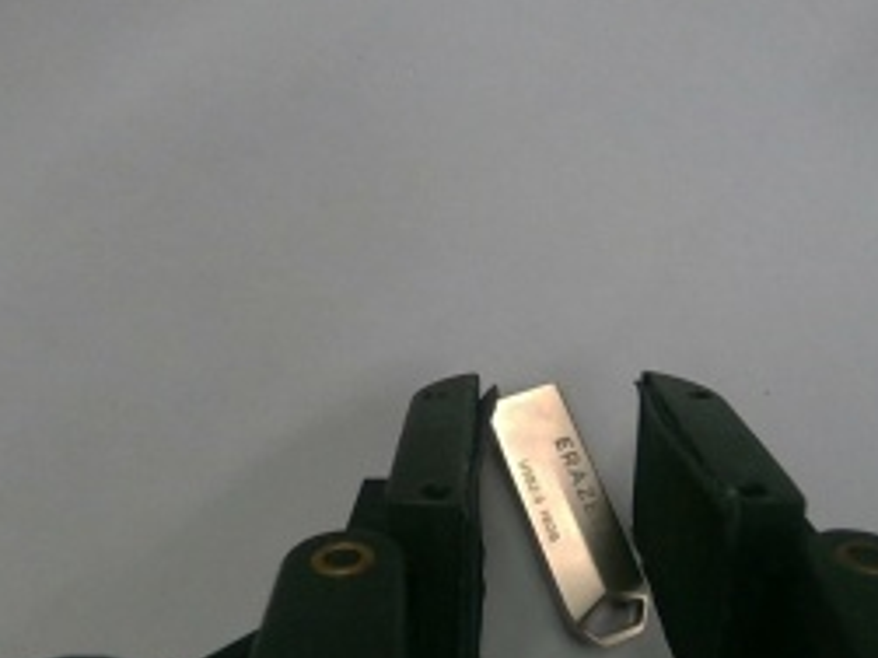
will need to grip the small silver metal USB stick, how wide is it
1.2cm
length the small silver metal USB stick please
A) 12.9cm
B) 3.9cm
C) 7.1cm
B)
Depth to the small silver metal USB stick, please.
A) 11.2cm
B) 5.8cm
A)
